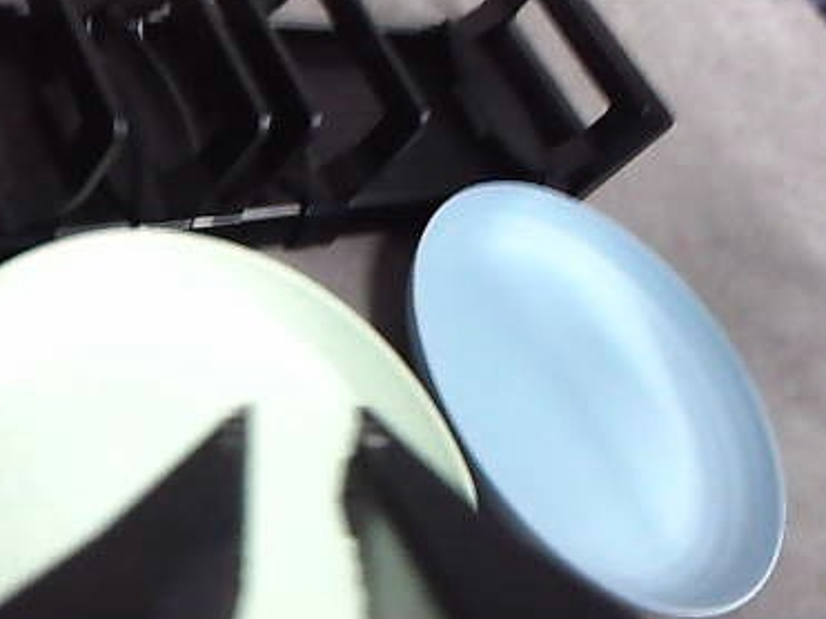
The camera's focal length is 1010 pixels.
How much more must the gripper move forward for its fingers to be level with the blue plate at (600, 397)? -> 290mm.
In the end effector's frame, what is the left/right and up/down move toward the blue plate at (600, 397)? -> Right by 135mm, down by 157mm.
